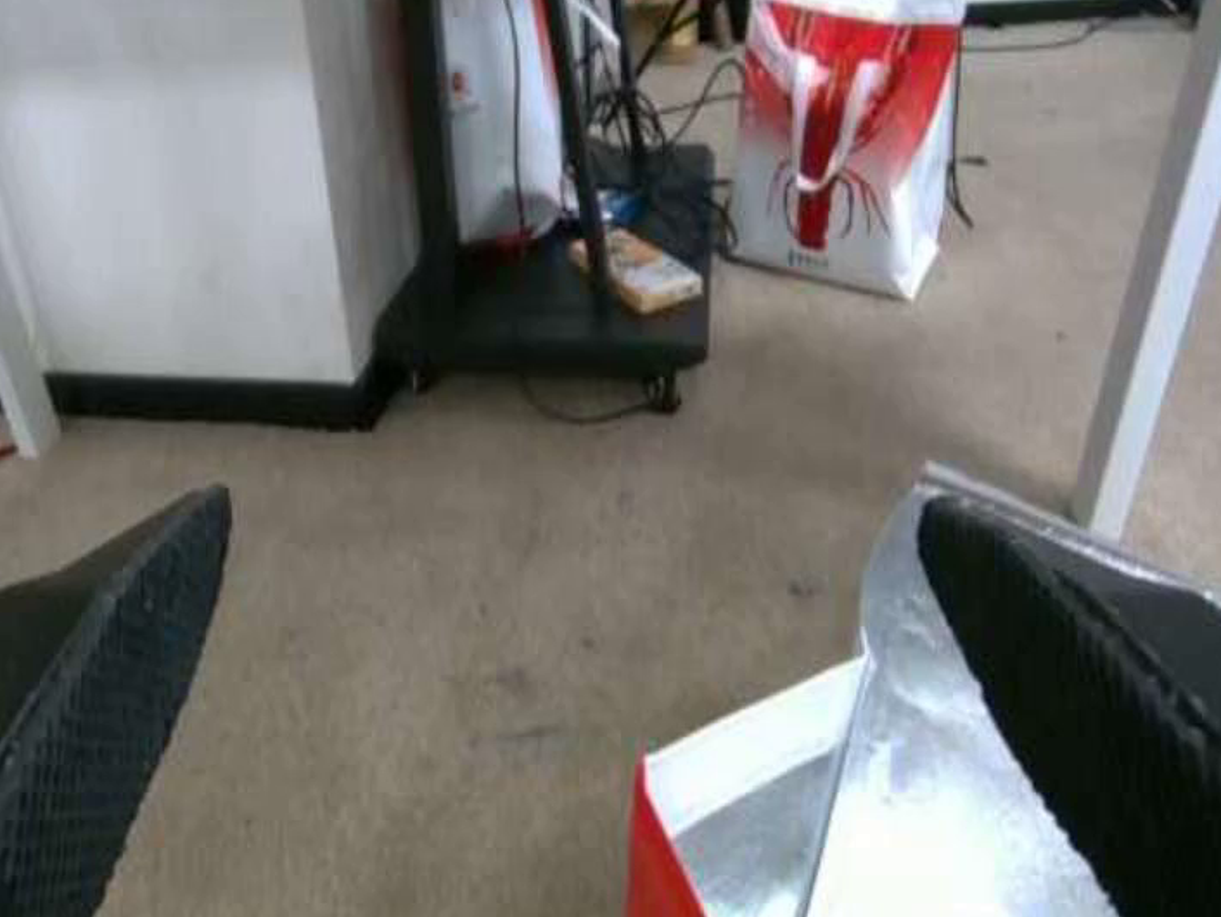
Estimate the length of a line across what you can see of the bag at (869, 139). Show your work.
Real size ~ 27.8 cm
Edges: (741, 127), (948, 147)
Apparent size = sqrt((948 - 741)**2 + (147 - 127)**2) = 208 px
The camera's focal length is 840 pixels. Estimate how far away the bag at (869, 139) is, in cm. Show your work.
Depth = focal length * real size / apparent size = 840 * 27.8 / 208 = 112.3 cm
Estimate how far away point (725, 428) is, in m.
0.97
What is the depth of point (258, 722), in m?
0.71
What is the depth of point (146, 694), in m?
0.09
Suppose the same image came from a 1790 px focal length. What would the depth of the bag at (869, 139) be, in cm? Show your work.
Depth = focal length * real size / apparent size = 1790 * 27.8 / 208 = 239.2 cm
